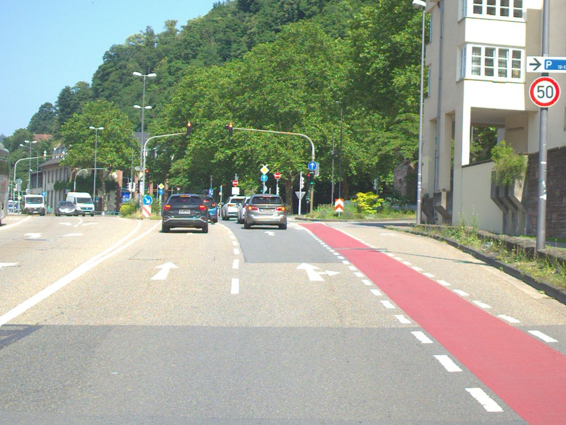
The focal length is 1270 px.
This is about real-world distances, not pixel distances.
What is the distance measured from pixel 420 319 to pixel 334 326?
142 cm

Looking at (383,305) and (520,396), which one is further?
(383,305)

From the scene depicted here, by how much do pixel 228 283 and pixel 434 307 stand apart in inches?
188

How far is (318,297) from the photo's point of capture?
18155mm

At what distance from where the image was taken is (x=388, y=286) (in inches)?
795

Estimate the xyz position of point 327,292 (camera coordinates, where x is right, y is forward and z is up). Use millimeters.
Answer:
(655, 18862, -1186)

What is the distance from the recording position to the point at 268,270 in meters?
23.9

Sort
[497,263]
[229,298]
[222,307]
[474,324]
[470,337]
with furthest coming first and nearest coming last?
[497,263], [229,298], [222,307], [474,324], [470,337]

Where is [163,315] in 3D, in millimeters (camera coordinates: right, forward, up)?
(-1447, 15399, -1241)

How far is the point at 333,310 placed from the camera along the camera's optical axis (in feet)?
53.4

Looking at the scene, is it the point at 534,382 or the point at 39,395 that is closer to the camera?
the point at 39,395

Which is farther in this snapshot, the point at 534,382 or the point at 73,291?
the point at 73,291

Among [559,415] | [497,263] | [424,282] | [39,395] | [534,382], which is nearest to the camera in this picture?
[559,415]

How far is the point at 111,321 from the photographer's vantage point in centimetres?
1472

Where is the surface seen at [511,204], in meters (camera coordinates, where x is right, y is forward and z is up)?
(8.69, 48.44, 0.32)

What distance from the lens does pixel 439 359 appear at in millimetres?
11709

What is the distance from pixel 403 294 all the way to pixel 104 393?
967 centimetres

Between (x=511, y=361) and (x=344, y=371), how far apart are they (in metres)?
1.63

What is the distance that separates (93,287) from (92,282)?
812 millimetres

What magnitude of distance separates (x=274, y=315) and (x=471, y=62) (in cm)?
4270

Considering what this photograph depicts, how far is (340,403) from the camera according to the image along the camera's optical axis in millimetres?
9250

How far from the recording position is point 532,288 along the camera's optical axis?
65.9ft

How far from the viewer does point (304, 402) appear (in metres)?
9.27
